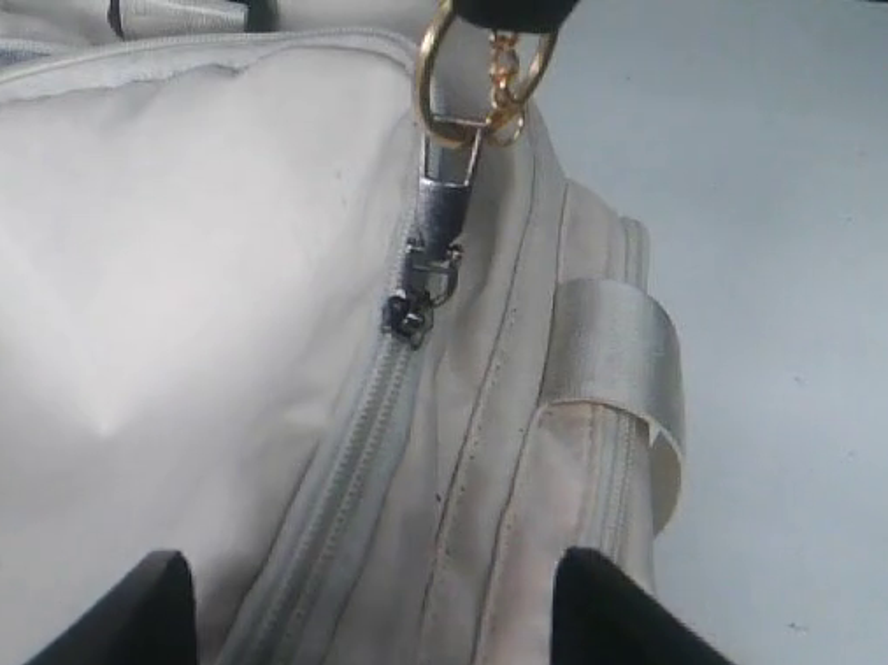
Prompt: If only the right half of the picture were kept, would the zipper at (602,534) be cropped out?
Response: no

Prompt: Does the left half of the photo contain more or less of the bag at (206,314) than the right half?
Response: more

Prompt: If one sentence says the zipper at (602,534) is not left of centre and another says the zipper at (602,534) is not right of centre, which sentence is correct, the second or the first?
Response: the first

Prompt: Suppose a fan blew on the bag at (206,314) from the side that faces away from the centre of the picture. Which way would it get pushed, left or right?
Response: right

